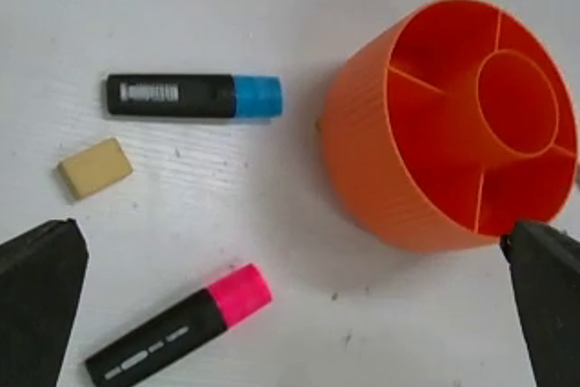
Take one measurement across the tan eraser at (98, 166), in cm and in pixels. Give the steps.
Real size ~ 3.2 cm
Edge pixels: (68, 182), (123, 154)
Size in pixels = sqrt((123 - 68)**2 + (182 - 154)**2) = 62 px
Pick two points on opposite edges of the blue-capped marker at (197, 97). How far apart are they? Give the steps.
Real size ~ 10.3 cm
Edge pixels: (106, 97), (280, 97)
Size in pixels = 280 - 106 = 174 px
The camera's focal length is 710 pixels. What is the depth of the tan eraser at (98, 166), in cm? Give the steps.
Distance from the camera = focal length * real size / size in pixels = 710 * 3.2 / 62 = 36.6 cm
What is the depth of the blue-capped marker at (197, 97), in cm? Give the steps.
Distance from the camera = focal length * real size / size in pixels = 710 * 10.3 / 174 = 42.0 cm
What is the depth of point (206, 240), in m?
0.41
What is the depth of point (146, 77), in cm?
40.1
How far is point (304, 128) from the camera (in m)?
0.46
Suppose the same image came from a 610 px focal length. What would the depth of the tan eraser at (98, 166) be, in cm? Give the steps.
Distance from the camera = focal length * real size / size in pixels = 610 * 3.2 / 62 = 31.5 cm
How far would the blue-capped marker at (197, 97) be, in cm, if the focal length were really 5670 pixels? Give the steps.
Distance from the camera = focal length * real size / size in pixels = 5670 * 10.3 / 174 = 335.6 cm
